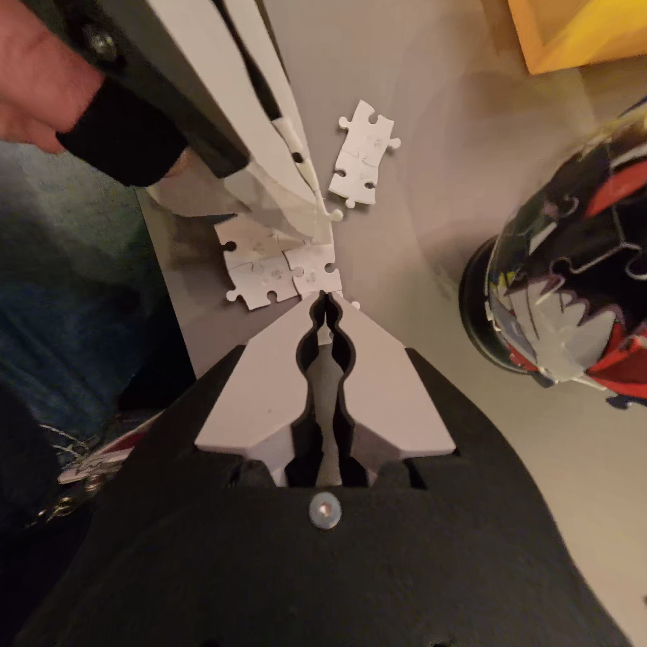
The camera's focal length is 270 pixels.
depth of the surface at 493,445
Roughly 6.5cm from the viewpoint.
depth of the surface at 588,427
Roughly 17.7cm from the viewpoint.
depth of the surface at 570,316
Roughly 8.9cm from the viewpoint.
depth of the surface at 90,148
Roughly 7.9cm from the viewpoint.
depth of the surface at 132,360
Roughly 23.8cm from the viewpoint.
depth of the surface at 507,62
Roughly 18.1cm from the viewpoint.
